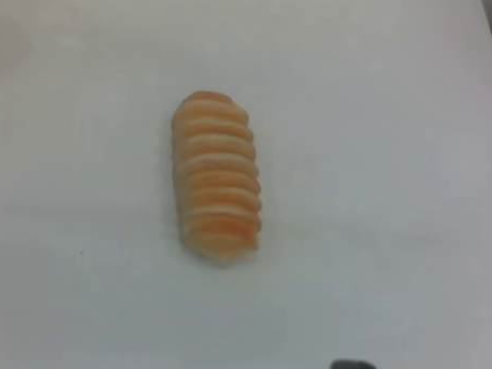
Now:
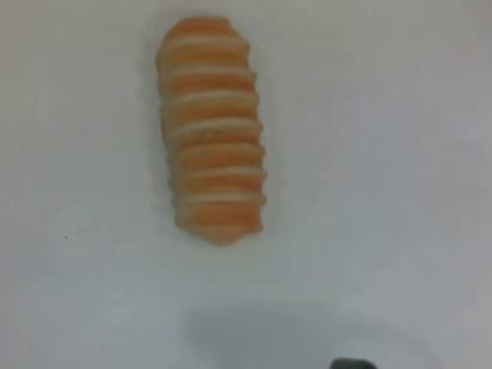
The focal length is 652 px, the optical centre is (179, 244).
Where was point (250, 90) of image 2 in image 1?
[248, 141]
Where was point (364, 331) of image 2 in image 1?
[355, 353]
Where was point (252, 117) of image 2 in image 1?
[250, 159]
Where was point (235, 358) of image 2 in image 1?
[230, 368]
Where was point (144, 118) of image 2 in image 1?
[158, 169]
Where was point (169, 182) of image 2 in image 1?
[175, 215]
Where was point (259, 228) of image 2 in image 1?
[255, 247]
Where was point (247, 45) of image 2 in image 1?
[246, 114]
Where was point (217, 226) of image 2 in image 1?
[216, 234]
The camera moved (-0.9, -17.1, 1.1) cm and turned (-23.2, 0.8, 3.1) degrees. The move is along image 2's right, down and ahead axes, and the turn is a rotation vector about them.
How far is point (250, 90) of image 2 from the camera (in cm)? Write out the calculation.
Same point in image 1: (248, 141)
Lens distortion: small
Without the rotation = (248, 141) rotated by (23.2, -0.8, -3.1) degrees = (235, -170)
Shift in y = -170 − 90 = -260 px
Pixels from centre = -170 − 244 = -414 px
Depth = (focal length × move down − pixels from centre × move ahead) ÷ shift = (652 × (-17.1) − (-414) × 1.1) ÷ (-260) = (-11149.2 − (-455.4)) ÷ (-260) = -10693.8 ÷ (-260) = 41.1 cm
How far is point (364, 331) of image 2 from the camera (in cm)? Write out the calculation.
Same point in image 1: (355, 353)
Lens distortion: small
Without the rotation = (355, 353) rotated by (23.2, -0.8, -3.1) degrees = (347, 75)
Shift in y = 75 − 331 = -256 px
Pixels from centre = 75 − 244 = -169 px
Depth = (focal length × move down − pixels from centre × move ahead) ÷ shift = (652 × (-17.1) − (-169) × 1.1) ÷ (-256) = (-11149.2 − (-185.9)) ÷ (-256) = -10963.3 ÷ (-256) = 42.8 cm
